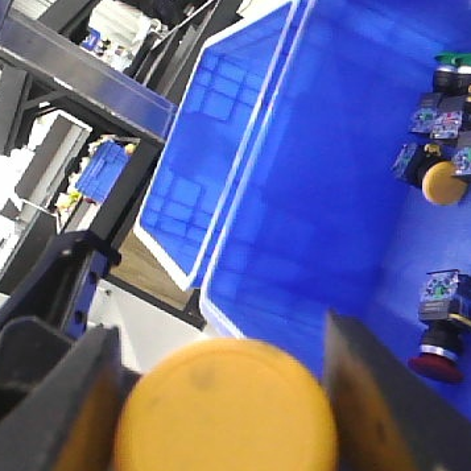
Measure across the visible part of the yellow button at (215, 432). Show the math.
True size ≈ 3.2 cm
Edge pixels: (118, 432), (335, 432)
Apparent size = 335 - 118 = 217 px
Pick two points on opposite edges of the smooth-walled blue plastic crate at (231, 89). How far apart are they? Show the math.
True size ≈ 32.4 cm
Edge pixels: (163, 264), (257, 19)
Apparent size = √((257 - 163)² + (264 - 19)²) = 262 px
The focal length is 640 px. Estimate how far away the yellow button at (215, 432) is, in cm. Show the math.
Depth = focal length × true size / apparent size = 640 × 3.2 / 217 = 9.4 cm
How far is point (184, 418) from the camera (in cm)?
9.5
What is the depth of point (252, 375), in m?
0.099
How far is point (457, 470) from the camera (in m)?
0.070
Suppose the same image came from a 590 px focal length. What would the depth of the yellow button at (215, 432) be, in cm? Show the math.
Depth = focal length × true size / apparent size = 590 × 3.2 / 217 = 8.7 cm
